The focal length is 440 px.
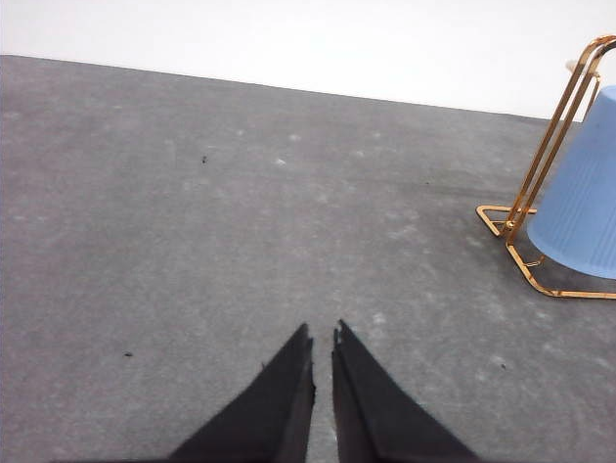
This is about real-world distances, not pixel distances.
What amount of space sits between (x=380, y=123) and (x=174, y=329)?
1.491 ft

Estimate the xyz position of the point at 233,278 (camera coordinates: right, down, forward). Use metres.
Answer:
(-0.052, 0.033, 0.311)

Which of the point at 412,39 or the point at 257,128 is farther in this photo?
the point at 412,39

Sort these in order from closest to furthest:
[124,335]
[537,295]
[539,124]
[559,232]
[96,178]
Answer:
[124,335], [559,232], [537,295], [96,178], [539,124]

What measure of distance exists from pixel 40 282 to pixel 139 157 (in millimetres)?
191

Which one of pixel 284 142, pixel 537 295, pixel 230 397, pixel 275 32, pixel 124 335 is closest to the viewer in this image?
pixel 230 397

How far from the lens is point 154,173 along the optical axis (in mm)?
419

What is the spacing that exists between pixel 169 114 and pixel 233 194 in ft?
0.674

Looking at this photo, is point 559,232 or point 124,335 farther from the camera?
point 559,232

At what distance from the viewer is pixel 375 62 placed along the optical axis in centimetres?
68.2

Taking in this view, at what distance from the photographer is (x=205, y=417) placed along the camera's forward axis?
0.222 meters

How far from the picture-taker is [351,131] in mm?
583

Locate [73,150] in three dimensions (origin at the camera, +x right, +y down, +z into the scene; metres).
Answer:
(-0.225, -0.078, 0.437)

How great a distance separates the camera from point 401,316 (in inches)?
11.80

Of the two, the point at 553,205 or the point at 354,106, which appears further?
the point at 354,106

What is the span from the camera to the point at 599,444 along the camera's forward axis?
0.235 meters

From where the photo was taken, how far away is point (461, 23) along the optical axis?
0.653m

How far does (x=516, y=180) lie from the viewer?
20.35 inches

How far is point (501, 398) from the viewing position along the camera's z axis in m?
0.253

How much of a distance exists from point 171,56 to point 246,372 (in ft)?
1.859

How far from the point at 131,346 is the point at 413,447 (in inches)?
8.53

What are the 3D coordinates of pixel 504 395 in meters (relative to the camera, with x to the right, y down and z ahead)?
(0.113, 0.095, 0.255)

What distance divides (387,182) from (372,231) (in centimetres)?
10.4
